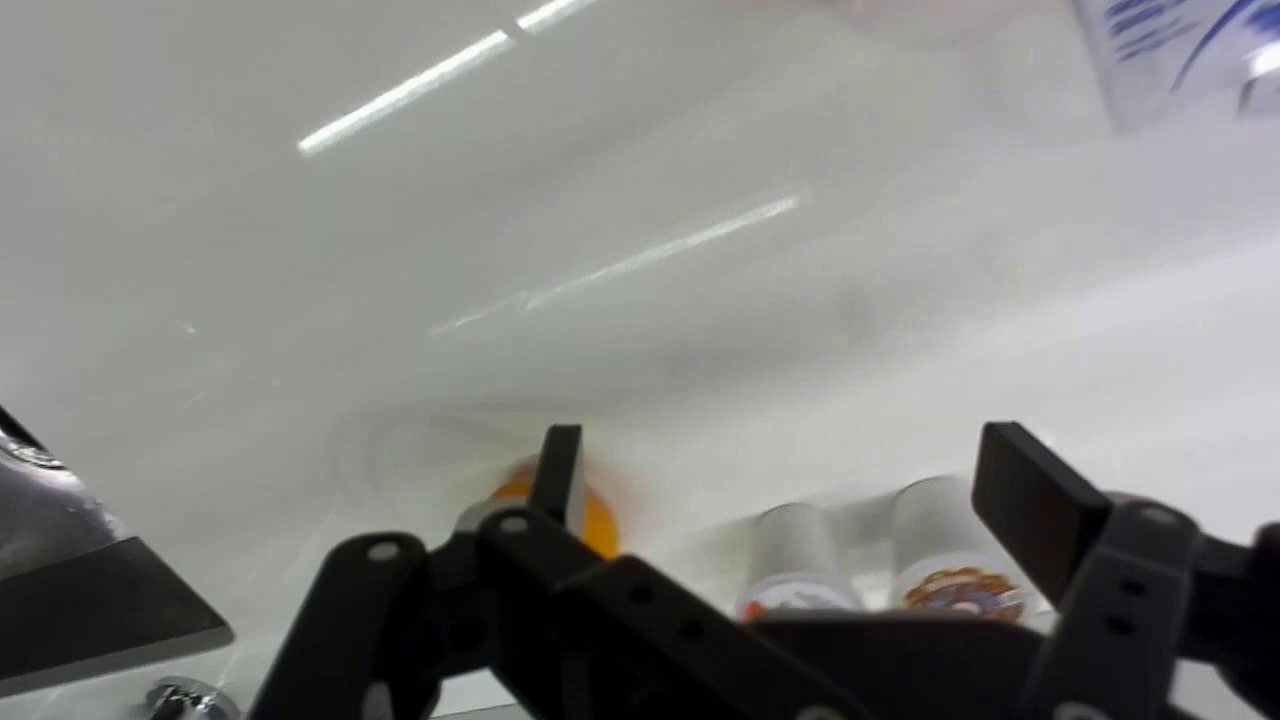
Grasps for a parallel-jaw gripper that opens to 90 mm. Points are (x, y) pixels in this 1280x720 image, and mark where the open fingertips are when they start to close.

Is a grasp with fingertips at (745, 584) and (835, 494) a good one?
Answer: Yes

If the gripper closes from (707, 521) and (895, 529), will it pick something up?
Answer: No

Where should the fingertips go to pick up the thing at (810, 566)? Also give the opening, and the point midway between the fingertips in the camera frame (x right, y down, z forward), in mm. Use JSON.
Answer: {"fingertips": [[712, 560], [838, 497]], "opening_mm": 62, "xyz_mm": [51, 66, 290]}

